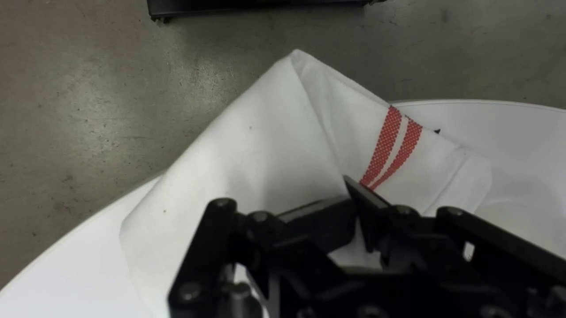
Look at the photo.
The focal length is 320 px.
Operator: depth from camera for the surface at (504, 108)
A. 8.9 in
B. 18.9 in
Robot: A. 8.9 in
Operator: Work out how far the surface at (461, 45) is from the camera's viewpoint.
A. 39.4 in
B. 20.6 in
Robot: A. 39.4 in
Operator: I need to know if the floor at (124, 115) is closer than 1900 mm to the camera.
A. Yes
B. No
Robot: A. Yes
